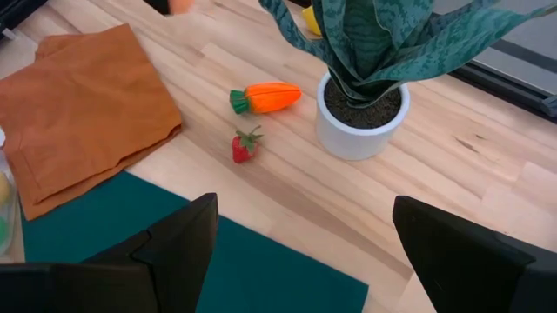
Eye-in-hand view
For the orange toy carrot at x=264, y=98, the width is 1.4 inches.
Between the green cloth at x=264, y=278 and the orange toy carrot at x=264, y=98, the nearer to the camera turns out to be the green cloth.
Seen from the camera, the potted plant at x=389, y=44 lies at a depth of 8.6 inches.
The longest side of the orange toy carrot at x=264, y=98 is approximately 3.6 inches.
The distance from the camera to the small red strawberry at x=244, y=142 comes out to 13.5 inches.
